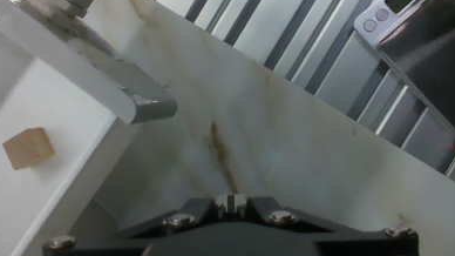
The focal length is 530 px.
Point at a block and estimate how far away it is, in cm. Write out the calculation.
Pixel: (27, 147)
Endpoints: (20, 132), (36, 164)
Size in pixels = √((36 - 20)² + (164 - 132)²) = 36 px
True size ≈ 2.2 cm
Depth = focal length · true size / size in pixels = 530 · 2.2 / 36 = 32.4 cm
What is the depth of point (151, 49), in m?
0.460
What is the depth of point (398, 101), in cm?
43.1
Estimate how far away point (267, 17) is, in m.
0.449
